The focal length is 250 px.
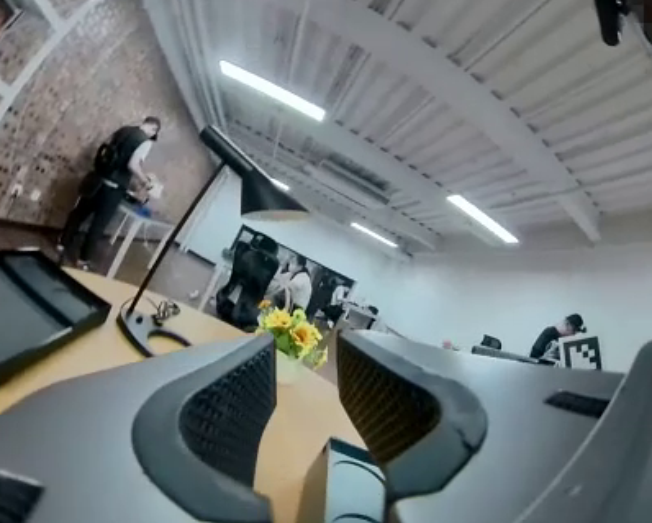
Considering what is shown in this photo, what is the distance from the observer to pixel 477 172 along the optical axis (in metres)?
2.695

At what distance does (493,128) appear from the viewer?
5.504 feet

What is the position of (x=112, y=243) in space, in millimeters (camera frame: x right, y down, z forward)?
(-2854, -101, 2701)

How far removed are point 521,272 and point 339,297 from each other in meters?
3.104

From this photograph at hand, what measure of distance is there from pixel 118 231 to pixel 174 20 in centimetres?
278.2

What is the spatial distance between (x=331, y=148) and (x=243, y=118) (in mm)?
1719

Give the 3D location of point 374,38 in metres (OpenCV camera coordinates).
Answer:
(0.394, -1.633, 1.365)

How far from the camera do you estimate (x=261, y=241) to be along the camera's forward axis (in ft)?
7.071

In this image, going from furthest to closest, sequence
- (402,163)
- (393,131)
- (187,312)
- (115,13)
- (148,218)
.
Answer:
(402,163) → (393,131) → (148,218) → (115,13) → (187,312)

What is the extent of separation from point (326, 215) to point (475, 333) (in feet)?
10.844

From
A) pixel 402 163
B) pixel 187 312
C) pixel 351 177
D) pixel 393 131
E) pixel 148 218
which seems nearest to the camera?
pixel 187 312

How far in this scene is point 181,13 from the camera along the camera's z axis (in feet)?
4.583

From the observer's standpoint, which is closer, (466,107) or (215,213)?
(466,107)

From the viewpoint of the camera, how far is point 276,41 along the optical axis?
1895 millimetres

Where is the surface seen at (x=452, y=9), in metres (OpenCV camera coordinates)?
(0.923, -1.649, 1.038)

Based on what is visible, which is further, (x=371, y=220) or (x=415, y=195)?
(x=371, y=220)

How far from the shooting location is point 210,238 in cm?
450.7

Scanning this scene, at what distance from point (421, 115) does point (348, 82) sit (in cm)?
86.4

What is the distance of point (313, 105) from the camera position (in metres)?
1.941

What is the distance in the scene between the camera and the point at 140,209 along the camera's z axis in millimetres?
2233

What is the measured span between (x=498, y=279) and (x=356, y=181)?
2775 millimetres

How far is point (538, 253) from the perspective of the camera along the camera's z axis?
298.8cm

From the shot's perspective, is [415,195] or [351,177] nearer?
[415,195]
